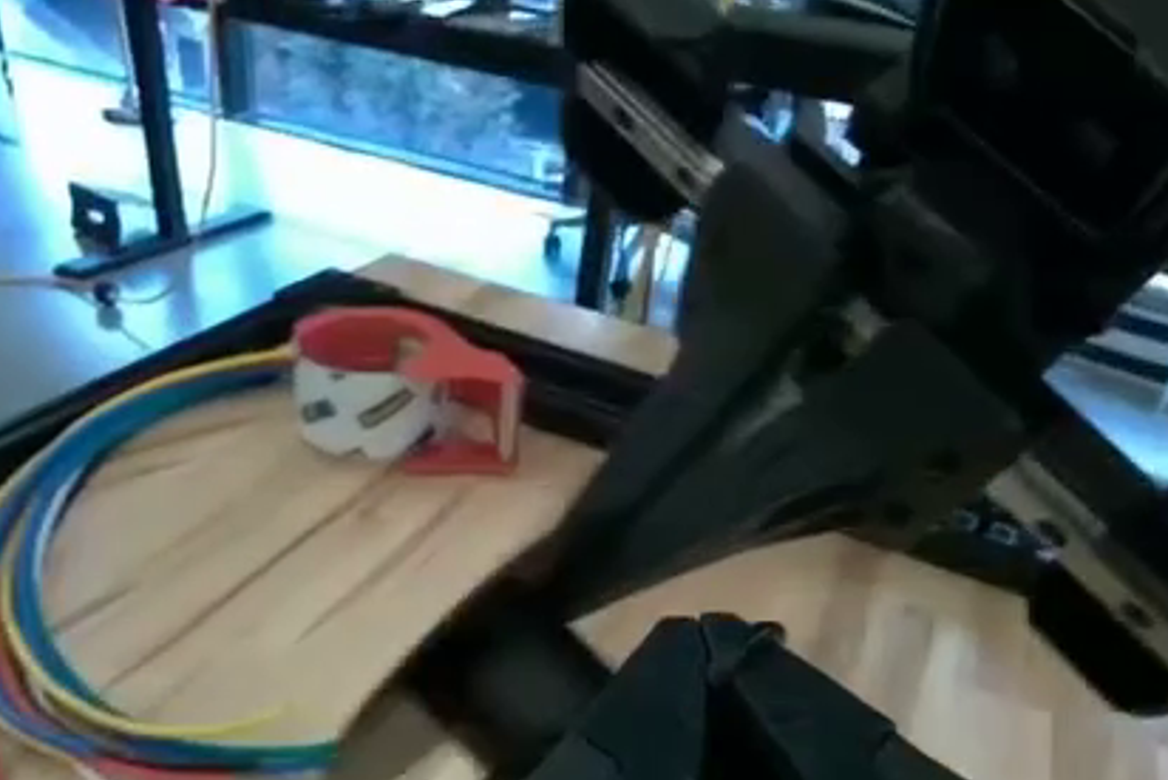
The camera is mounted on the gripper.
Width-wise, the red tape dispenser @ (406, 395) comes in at 0.124 m.
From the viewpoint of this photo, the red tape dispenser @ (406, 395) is 0.493 m away.
